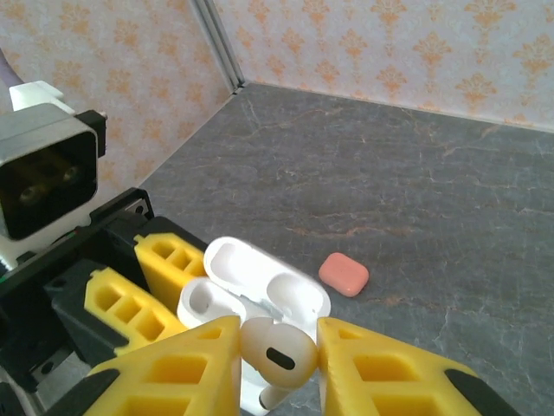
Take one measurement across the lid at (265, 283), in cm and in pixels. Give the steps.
True size ~ 2.1 cm
Opposite edges: (256, 301), (279, 260)
Size in the image = sqrt((279 - 256)**2 + (301 - 260)**2) = 47 px
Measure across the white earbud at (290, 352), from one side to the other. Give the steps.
True size ~ 1.7 cm
Opposite edges: (252, 367), (314, 343)
Size in the image = sqrt((314 - 252)**2 + (367 - 343)**2) = 66 px
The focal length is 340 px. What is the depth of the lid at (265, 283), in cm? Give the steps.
Depth = focal length * true size / size in the image = 340 * 2.1 / 47 = 15.2 cm
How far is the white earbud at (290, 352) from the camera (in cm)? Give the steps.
Depth = focal length * true size / size in the image = 340 * 1.7 / 66 = 8.8 cm
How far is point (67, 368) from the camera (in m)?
0.477
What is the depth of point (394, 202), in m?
0.491
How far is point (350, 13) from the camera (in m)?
0.577
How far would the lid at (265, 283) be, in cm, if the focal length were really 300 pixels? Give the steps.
Depth = focal length * true size / size in the image = 300 * 2.1 / 47 = 13.4 cm
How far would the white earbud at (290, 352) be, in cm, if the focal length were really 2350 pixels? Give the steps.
Depth = focal length * true size / size in the image = 2350 * 1.7 / 66 = 60.5 cm
